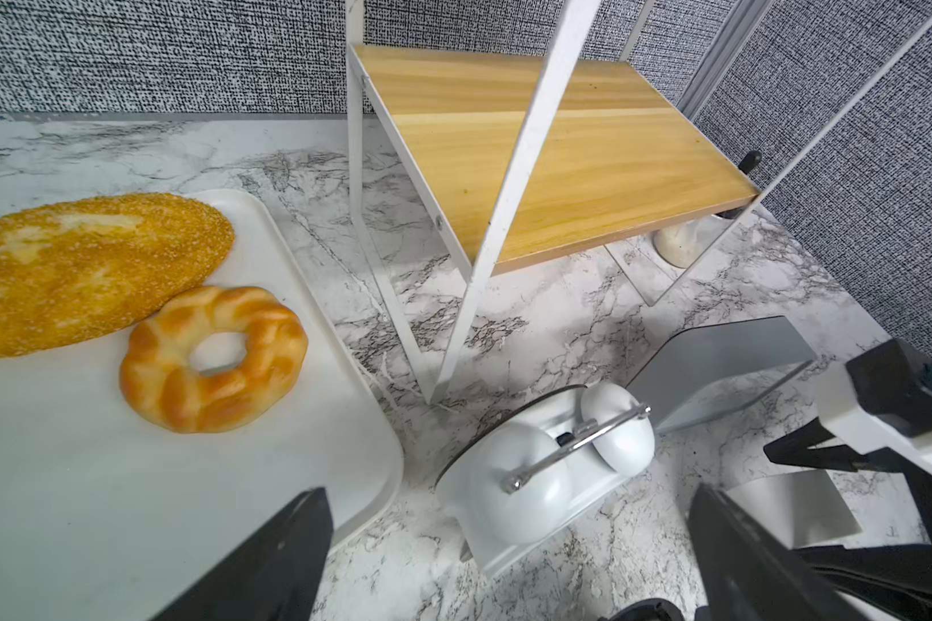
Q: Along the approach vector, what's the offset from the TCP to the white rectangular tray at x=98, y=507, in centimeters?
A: 7.6 centimeters along the approach axis.
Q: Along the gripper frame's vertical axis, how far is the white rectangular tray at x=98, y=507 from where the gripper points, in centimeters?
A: Shift 10.7 centimeters down.
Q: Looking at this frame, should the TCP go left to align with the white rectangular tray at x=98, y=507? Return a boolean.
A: True
